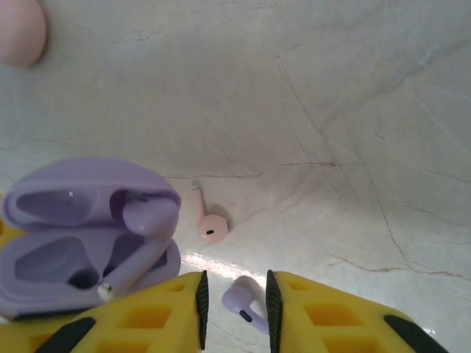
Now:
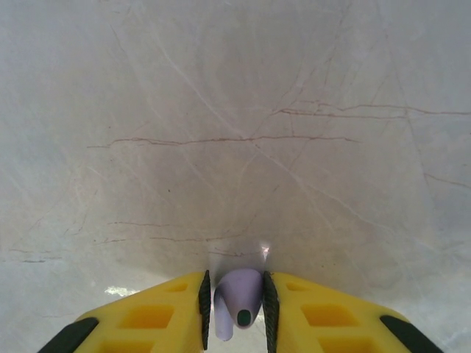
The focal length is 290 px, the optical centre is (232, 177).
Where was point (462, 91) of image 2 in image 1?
out of view
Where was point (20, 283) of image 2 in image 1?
[129, 60]
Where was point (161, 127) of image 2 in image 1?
out of view
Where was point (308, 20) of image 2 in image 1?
out of view
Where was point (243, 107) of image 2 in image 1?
out of view
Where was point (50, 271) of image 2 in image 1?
[151, 45]
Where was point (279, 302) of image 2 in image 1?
on the gripper
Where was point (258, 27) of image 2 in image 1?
out of view
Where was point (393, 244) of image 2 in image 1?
out of view
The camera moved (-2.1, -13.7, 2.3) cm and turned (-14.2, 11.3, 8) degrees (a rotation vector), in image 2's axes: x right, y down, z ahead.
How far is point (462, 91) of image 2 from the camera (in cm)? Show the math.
Match in image 1: out of view, so can't triangulate
Depth by eye ≈ 6.4 cm
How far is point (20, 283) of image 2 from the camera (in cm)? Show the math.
Match in image 1: (129, 60)
Lens distortion: small
Without the rotation = (129, 60) rotated by (14.2, -11.3, -8) degrees = (10, -30)
Shift in y = -30 − 283 = -313 px
Pixels from centre = -30 − 177 = -207 px
Depth = (focal length × move down − pixels from centre × move ahead) / shift = (290 × (-13.7) − (-207) × 2.3) / (-313) = (-3973 − (-476.1)) / (-313) = -3496.9 / (-313) = 11.2 cm
